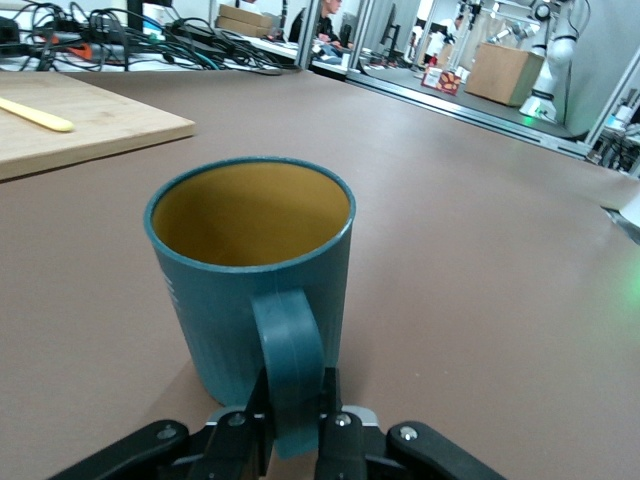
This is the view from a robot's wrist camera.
ok so the spot at <315, 176> and the spot at <256, 402>, which one is further away from the camera in this shot
Answer in a sentence. Of the pair the spot at <315, 176> and the spot at <256, 402>, the one farther out is the spot at <315, 176>.
Checking: how far is the spot at <21, 154> from my camera right now? Answer in a sentence. The estimated depth of the spot at <21, 154> from the camera is 12.5 inches.
How far into the scene is the spot at <173, 293>, counting from the camera? Answer in a sentence. From the look of it, the spot at <173, 293> is 5.8 inches from the camera.
The spot at <379, 283> — depth? Answer in a sentence. The image puts the spot at <379, 283> at a depth of 12.2 inches.
I'm trying to tell which is farther from the camera, the spot at <112, 97> or the spot at <193, 304>. Answer in a sentence. Of the pair the spot at <112, 97> and the spot at <193, 304>, the one farther out is the spot at <112, 97>.
